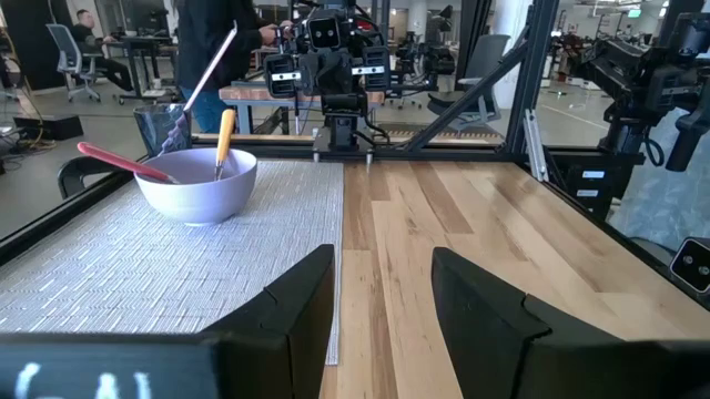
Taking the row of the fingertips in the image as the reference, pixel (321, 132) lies above it.
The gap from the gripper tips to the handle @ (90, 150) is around 433 millimetres.
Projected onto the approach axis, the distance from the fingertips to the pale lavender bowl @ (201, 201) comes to 306 millimetres.
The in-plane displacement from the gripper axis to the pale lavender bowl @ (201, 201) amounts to 198 millimetres to the left and 87 millimetres down.
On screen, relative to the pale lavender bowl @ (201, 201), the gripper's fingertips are lower.
